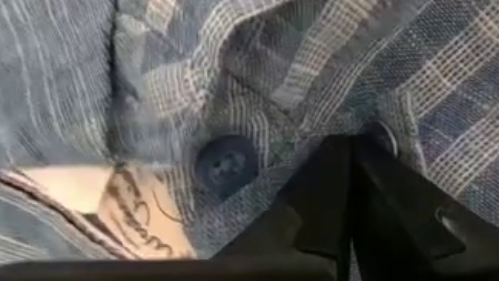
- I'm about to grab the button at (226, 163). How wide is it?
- 1.4 centimeters.
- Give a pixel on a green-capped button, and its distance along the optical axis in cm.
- No green-capped button visible.
